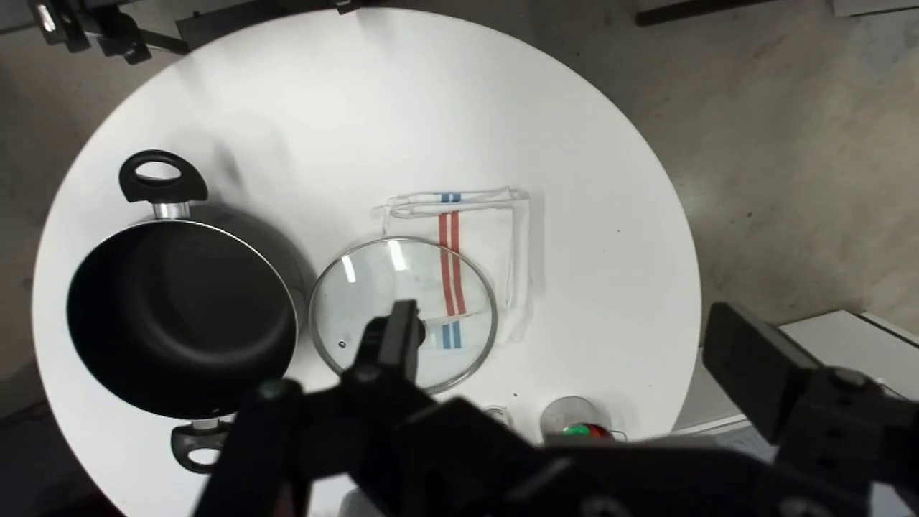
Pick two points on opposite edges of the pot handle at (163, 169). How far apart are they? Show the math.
Actual size: about 5.6 cm
Opposite edges: (163, 150), (163, 203)
Size in the image = 203 - 150 = 53 px
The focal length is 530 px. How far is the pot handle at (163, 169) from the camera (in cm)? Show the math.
Depth = focal length * actual size / size in the image = 530 * 5.6 / 53 = 56.0 cm
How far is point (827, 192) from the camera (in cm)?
146.4
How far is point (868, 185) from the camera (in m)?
1.47
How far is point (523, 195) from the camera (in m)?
0.67
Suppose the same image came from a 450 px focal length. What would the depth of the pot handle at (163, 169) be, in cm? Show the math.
Depth = focal length * actual size / size in the image = 450 * 5.6 / 53 = 47.5 cm
